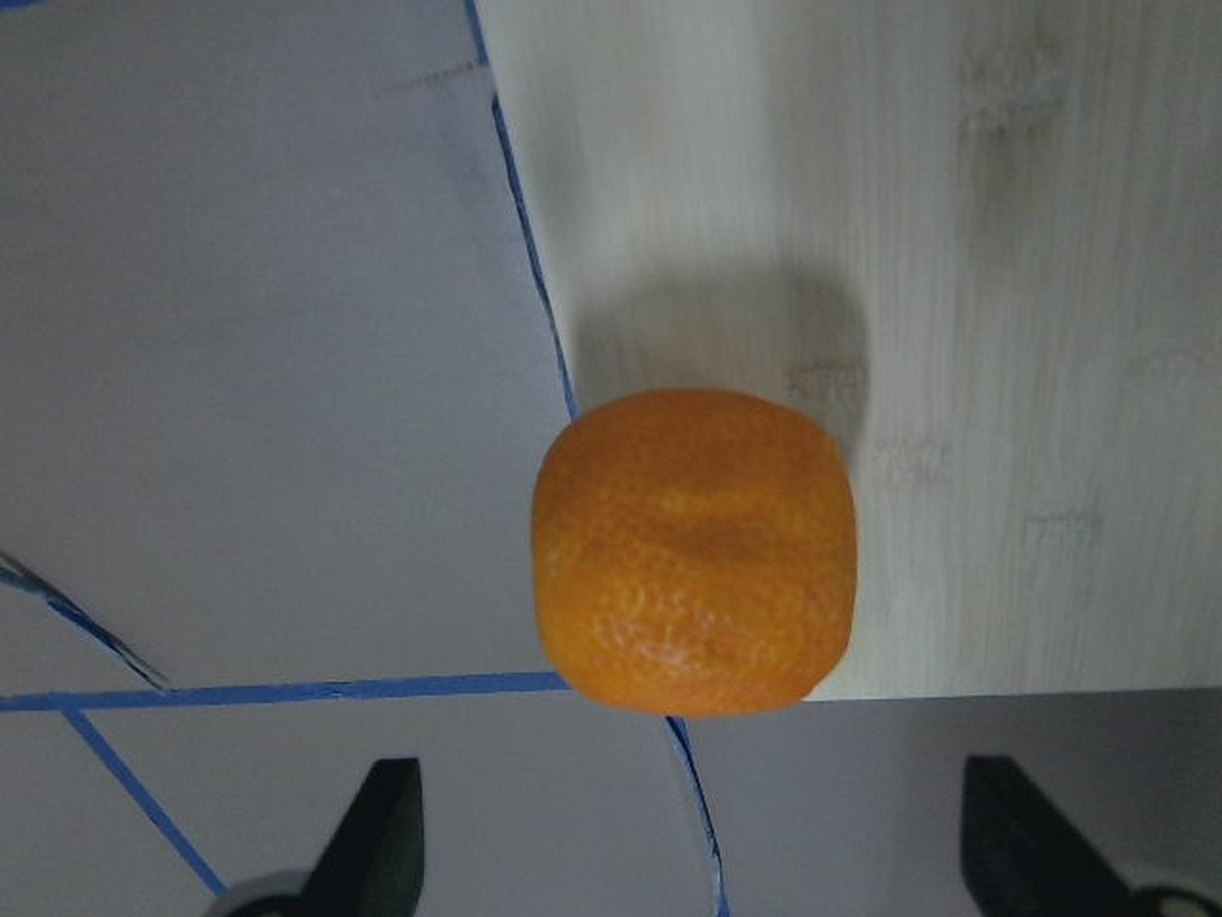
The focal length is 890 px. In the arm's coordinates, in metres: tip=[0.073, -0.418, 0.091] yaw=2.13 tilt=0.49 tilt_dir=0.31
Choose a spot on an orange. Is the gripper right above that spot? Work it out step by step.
Orange: at (694, 533)
Spot straight below the gripper: (690, 691)
Error right in the picture ≈ -0.001 m
Error up in the picture ≈ 0.032 m
Picture right, in the arm's axes = (cos(yaw), sin(yaw)) = (cos(2.13), sin(2.13)) = (-0.531, 0.848)
Picture up, in the arm's axes = (-sin(yaw), cos(yaw)) = (-0.848, -0.531)
Move = error right × picture right + error up × picture up = -0.001 × (-0.531, 0.848) + 0.032 × (-0.848, -0.531) = (-0.027, -0.018) m
New position = tip + move = (0.073, -0.418) + (-0.027, -0.018) = (0.046, -0.436) m
Length of the move = √((-0.027)² + (-0.018)²) = 0.032 m
Lined up (within 0.02 m)? 0.032 ≥ 0.02, so no
